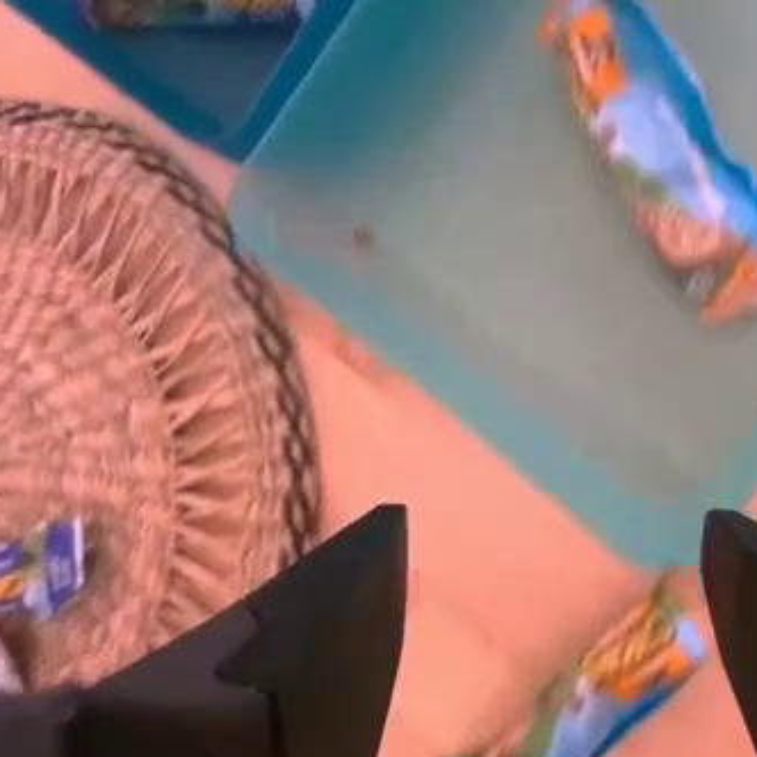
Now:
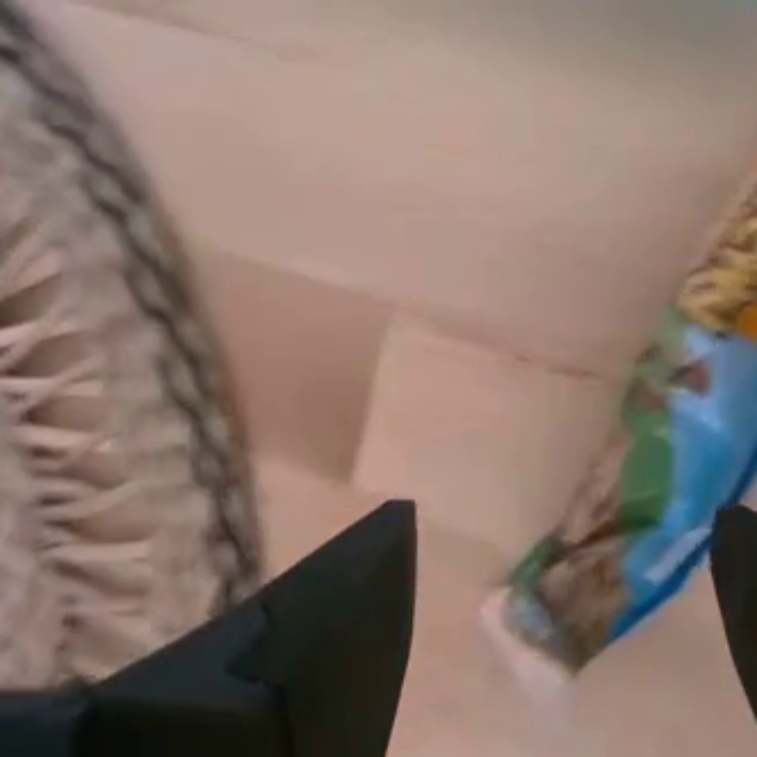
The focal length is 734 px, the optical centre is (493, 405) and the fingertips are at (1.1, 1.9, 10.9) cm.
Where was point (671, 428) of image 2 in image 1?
[555, 724]
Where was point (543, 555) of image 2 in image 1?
out of view
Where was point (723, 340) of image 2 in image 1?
[595, 691]
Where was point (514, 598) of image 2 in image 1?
out of view
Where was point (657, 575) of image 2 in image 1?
out of view
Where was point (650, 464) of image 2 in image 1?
[538, 737]
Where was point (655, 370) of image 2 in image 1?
[557, 691]
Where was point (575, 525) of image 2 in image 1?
[489, 754]
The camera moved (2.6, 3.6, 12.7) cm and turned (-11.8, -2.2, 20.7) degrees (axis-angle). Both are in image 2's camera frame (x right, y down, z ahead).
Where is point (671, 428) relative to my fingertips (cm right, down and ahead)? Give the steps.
In image 1: (555, 724)
Lens distortion: small
Without the rotation = (555, 724) rotated by (11.8, 2.2, -20.7) degrees = (655, 517)
Parallax in y = 517 − 428 = 89 px
Pixels from centre = 517 − 405 = 112 px
Depth = (focal length × move down − pixels from centre × move ahead) / parallax = (734 × 3.6 − 112 × 12.7) / 89 = (2642.4 − 1422.4) / 89 = 1220 / 89 = 13.7 cm
Right of the camera = (x − centre x) × depth / focal length = (671 − 493) × 13.7 / 734 = 3.3 cm
Down from the camera = (y − centre y) × depth / focal length = (428 − 405) × 13.7 / 734 = 0.4 cm
Offset = (right, down, depth) − fingertips = (3.3, 0.4, 13.7) − (1.1, 1.9, 10.9) = (2.2, -1.5, 2.8) cm
Would closing now pinch that exact spot? no
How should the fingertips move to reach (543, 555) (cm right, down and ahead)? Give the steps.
In image 1: out of view, so can't triangulate
Depth by eye ≈ 14.9 cm
Right of the camera = (x − centre x) × depth / focal length = (543 − 493) × 14.9 / 734 = 1.0 cm
Down from the camera = (y − centre y) × depth / focal length = (555 − 405) × 14.9 / 734 = 3.0 cm
Offset = (right, down, depth) − fingertips = (1.0, 3.0, 14.9) − (1.1, 1.9, 10.9) = (-0.1, 1.1, 4.0) cm
Would closing now pinch that exact spot? no
